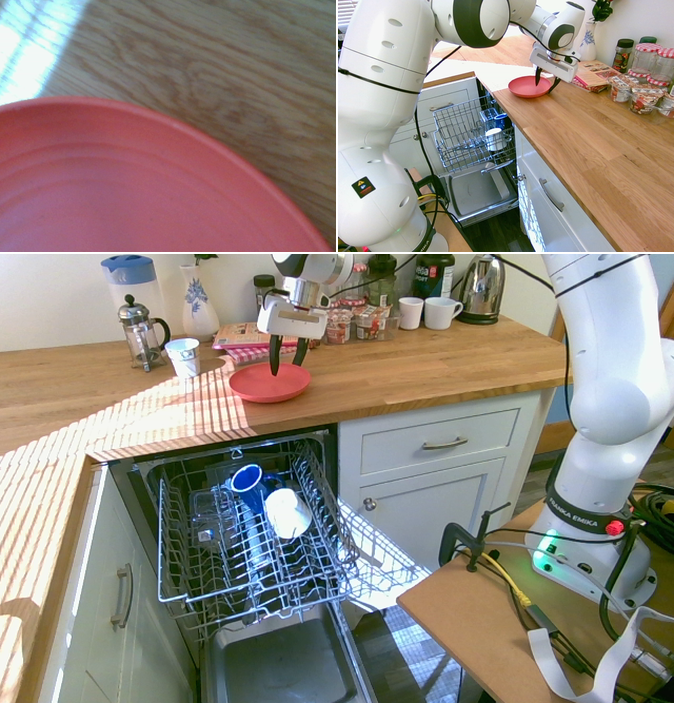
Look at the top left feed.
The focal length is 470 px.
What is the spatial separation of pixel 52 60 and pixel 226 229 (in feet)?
0.327

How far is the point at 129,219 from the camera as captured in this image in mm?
185

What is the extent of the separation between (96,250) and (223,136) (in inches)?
2.67

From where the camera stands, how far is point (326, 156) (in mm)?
168

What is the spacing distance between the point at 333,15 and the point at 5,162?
13.7 centimetres

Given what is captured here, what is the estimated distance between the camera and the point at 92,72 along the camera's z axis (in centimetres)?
19.6

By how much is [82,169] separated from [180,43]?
0.063 meters

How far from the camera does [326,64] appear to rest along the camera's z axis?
17.0cm

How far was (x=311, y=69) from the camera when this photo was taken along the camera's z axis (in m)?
0.171

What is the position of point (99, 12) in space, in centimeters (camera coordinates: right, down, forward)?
(-2.8, -4.7, 19.6)

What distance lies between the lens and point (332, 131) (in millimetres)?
168

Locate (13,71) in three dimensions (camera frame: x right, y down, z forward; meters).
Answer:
(-0.068, -0.024, 0.207)

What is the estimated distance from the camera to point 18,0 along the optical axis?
20.8 cm

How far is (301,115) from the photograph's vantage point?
0.171 metres

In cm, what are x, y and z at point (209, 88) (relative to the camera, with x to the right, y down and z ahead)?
(1.6, -1.4, 18.1)

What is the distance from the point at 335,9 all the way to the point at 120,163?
96mm

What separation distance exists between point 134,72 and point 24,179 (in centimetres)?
6.4

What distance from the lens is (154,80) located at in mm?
187
